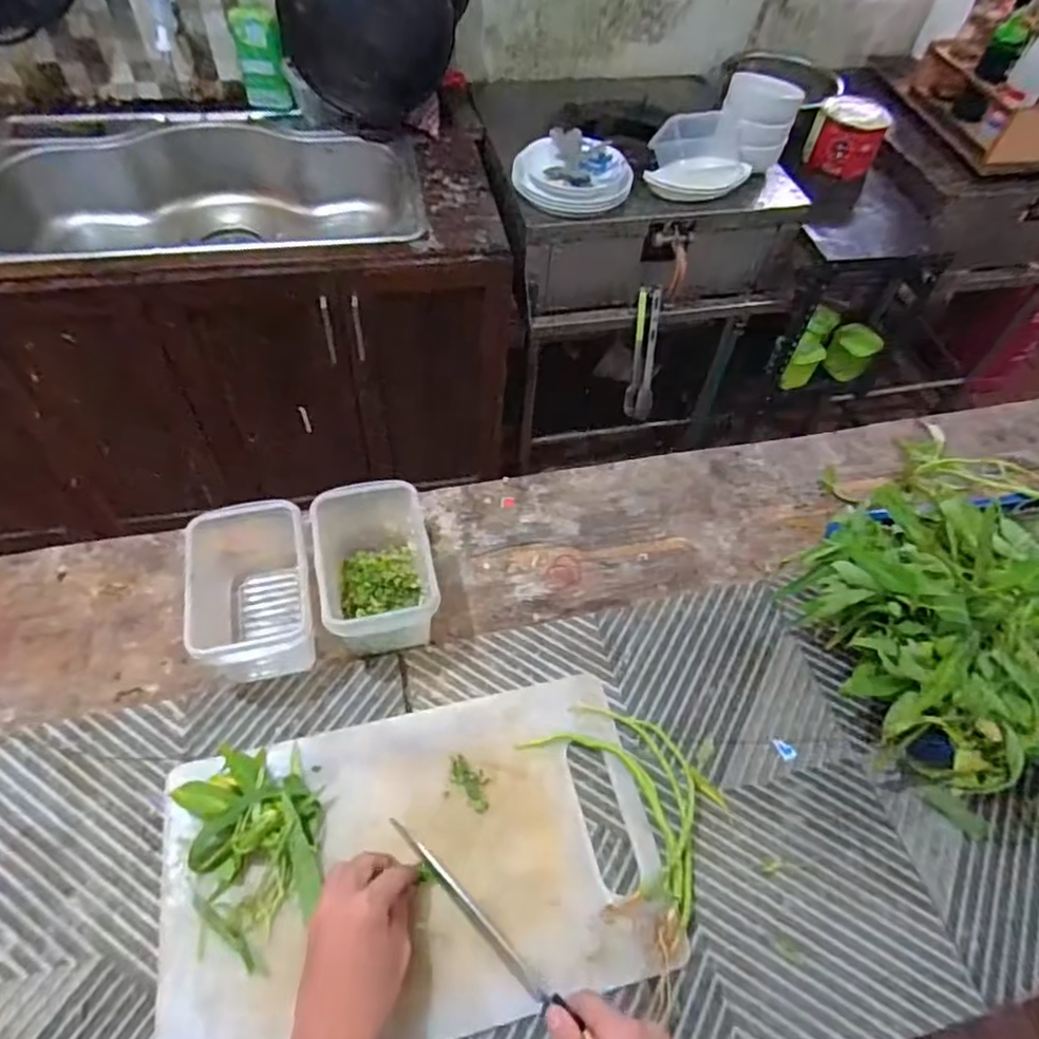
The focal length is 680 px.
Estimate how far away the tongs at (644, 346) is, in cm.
144.6
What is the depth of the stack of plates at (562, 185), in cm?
131.0
